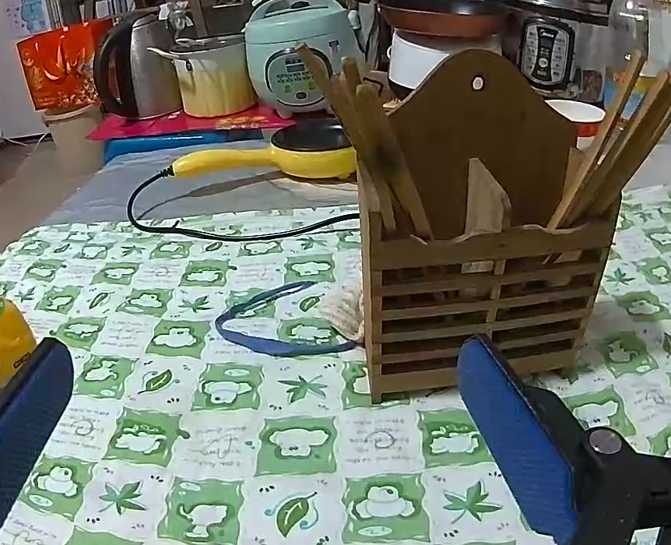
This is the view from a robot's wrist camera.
estimated depth of the spot at pixel x=667, y=289 - 35.3 cm
camera proximity the spot at pixel x=293, y=403 vs the spot at pixel x=198, y=318 - the spot at pixel x=293, y=403
lens-to-spot at pixel x=160, y=409 distance - 28.8 cm
the spot at pixel x=481, y=263 distance to camera - 24.9 cm
Euclidean distance the spot at pixel x=293, y=403 to the spot at pixel x=546, y=201 - 20.4 cm
